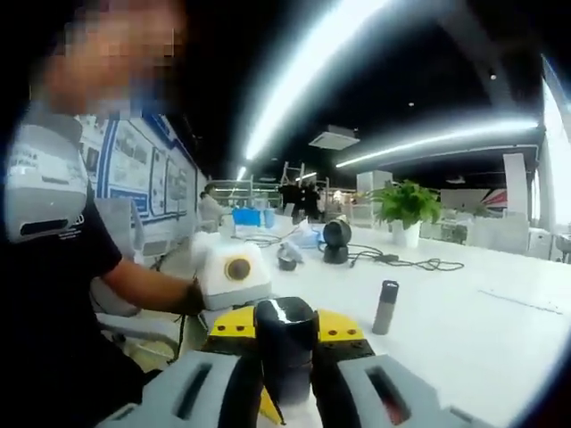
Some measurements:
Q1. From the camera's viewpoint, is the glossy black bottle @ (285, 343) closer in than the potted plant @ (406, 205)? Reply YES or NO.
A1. YES

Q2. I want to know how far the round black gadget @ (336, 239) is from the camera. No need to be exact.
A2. 58 cm

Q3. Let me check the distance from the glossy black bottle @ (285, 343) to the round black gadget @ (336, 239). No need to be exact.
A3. 52 cm

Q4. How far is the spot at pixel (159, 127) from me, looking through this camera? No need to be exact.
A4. 214 cm

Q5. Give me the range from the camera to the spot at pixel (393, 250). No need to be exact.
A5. 75 cm

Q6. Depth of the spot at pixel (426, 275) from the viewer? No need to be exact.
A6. 42 cm

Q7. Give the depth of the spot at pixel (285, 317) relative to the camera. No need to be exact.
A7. 9 cm

